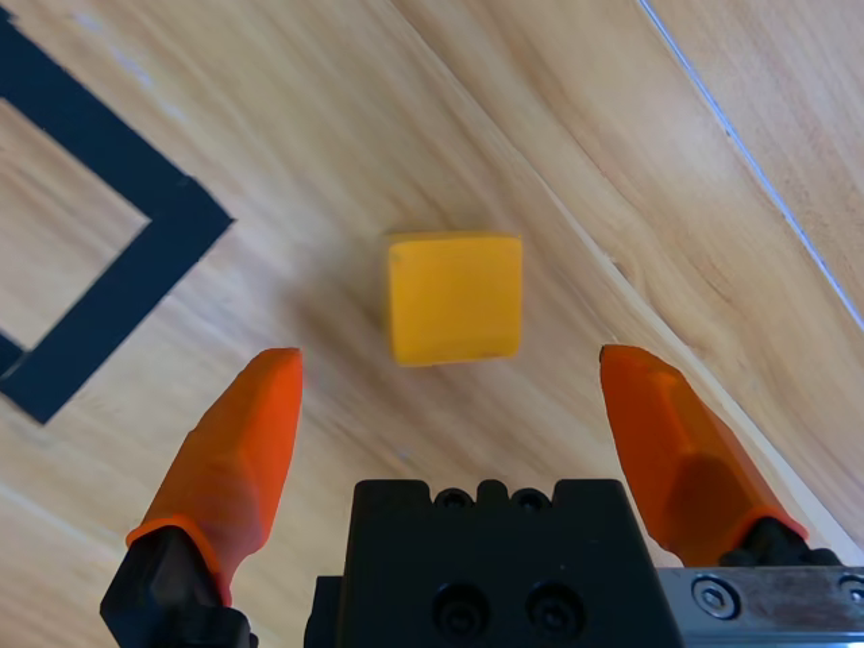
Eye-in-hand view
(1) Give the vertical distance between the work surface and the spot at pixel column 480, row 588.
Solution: 14 cm.
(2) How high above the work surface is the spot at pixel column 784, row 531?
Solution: 13 cm.
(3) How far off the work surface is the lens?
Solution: 19 cm.
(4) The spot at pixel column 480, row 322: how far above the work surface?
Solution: 3 cm.
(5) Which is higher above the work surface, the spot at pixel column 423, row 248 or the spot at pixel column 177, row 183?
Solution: The spot at pixel column 423, row 248.
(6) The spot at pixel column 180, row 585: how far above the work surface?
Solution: 12 cm.
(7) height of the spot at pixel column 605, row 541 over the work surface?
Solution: 14 cm.
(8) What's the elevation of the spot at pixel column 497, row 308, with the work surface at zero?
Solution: 3 cm.
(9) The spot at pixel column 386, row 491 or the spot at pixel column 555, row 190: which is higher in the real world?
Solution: The spot at pixel column 386, row 491.
